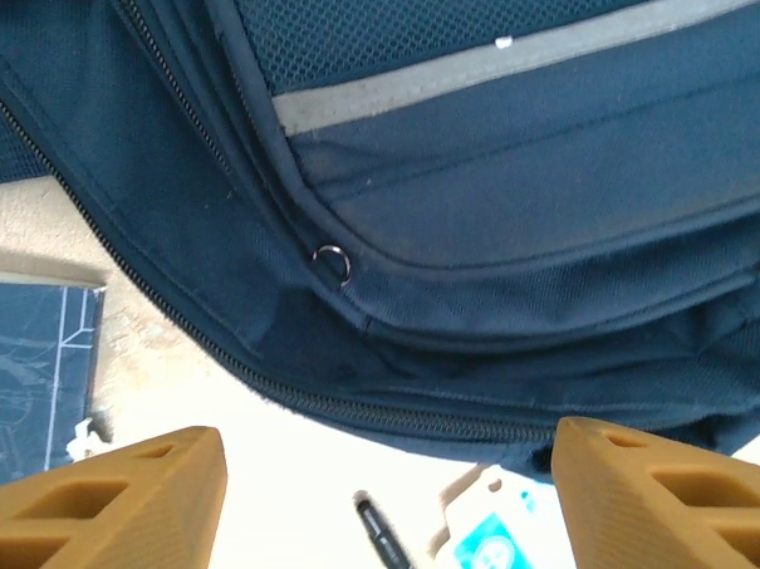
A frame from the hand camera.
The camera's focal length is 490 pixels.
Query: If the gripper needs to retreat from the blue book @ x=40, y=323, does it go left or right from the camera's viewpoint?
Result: right
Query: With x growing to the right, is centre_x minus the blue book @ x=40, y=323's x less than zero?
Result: no
